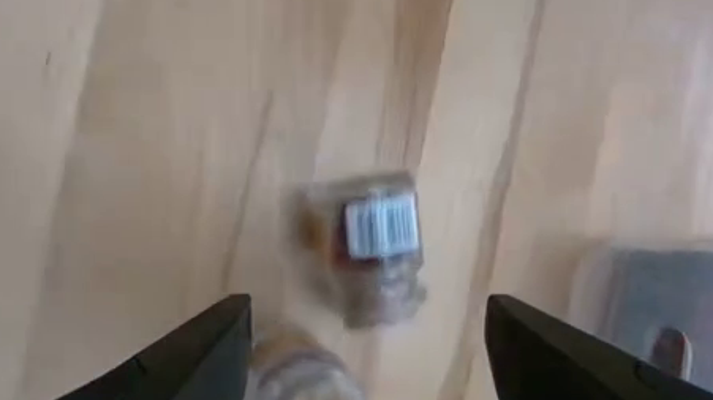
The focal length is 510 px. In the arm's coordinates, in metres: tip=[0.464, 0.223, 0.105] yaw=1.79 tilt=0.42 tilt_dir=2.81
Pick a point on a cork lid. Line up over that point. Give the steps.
Cork lid: pixel (304, 397)
Spot straight below the gripper: (286, 266)
Error right in the picture ≈ -0.004 m
Error up in the picture ≈ -0.035 m
Picture right, in the arm's axes = (cos(yaw), sin(yaw)) = (cos(1.79), sin(1.79)) = (-0.217, 0.976)
Picture up, in the arm's axes = (-sin(yaw), cos(yaw)) = (-0.976, -0.217)
Move = error right × picture right + error up × picture up = -0.004 × (-0.217, 0.976) + (-0.035) × (-0.976, -0.217) = (0.035, 0.004) m
New position = tip + move = (0.464, 0.223) + (0.035, 0.004) = (0.499, 0.227) m
Length of the move = √(0.035² + 0.004²) = 0.035 m
Lined up to begin with (within 0.02 m)? 0.035 ≥ 0.02, so no
